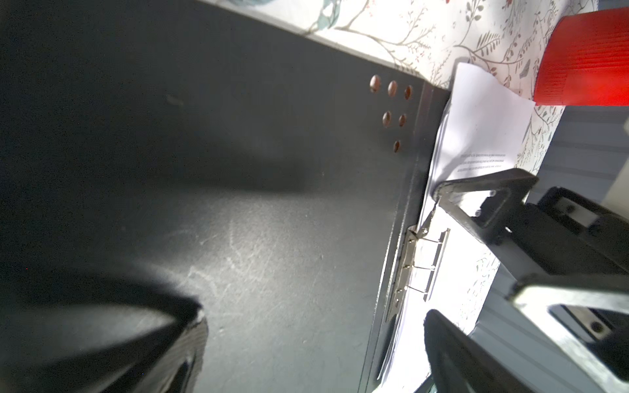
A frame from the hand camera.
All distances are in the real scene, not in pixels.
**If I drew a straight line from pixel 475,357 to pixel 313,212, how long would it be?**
7.8 centimeters.

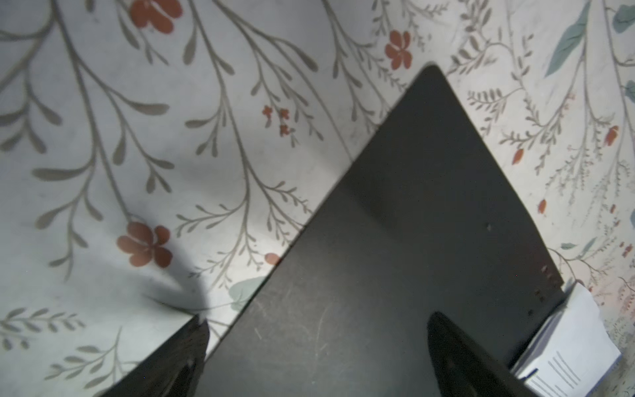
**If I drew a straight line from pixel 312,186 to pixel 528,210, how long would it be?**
16.4 centimeters.

